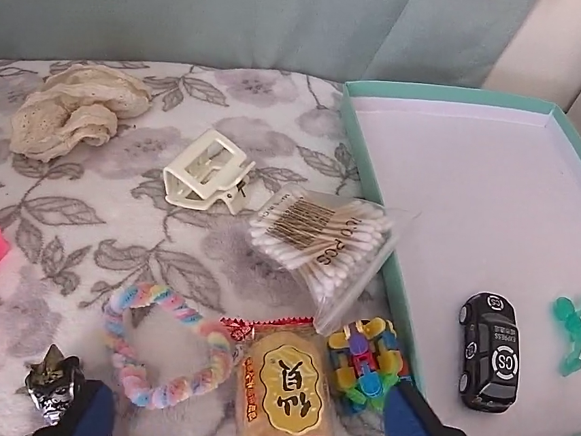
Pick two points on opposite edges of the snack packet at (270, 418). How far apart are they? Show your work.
Real size ≈ 4.4 cm
Edges: (236, 419), (334, 418)
Apparent size = √((334 - 236)² + (419 - 418)²) = 98 px
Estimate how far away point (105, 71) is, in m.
0.27
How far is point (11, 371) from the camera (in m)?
0.20
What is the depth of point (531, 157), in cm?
30.5
